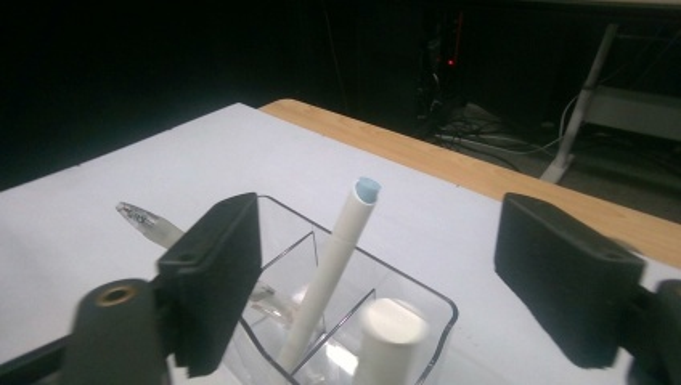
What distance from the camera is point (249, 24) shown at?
3.339ft

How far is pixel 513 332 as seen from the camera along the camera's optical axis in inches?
9.43

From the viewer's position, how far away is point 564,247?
0.230 feet

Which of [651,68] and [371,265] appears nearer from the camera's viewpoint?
[371,265]

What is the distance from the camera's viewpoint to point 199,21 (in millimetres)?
861

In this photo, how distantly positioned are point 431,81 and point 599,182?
0.902m

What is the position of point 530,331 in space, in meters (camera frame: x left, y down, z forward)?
(-0.132, 0.096, 0.240)

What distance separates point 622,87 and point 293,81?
1.264 m

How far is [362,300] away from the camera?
0.575 feet

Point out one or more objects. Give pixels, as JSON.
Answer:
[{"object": "white pen", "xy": [334, 268]}, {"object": "short white tube", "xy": [389, 332]}]

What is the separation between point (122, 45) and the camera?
702 millimetres

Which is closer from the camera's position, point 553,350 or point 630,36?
point 553,350

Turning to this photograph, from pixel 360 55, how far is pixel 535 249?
63.69 inches

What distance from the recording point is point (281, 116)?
23.06 inches

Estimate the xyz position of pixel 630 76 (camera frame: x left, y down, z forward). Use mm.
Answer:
(-1095, -439, 1309)

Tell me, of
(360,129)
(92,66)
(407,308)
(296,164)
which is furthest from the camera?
(92,66)

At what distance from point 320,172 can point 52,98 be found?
21.70 inches

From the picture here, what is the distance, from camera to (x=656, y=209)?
4.348 ft
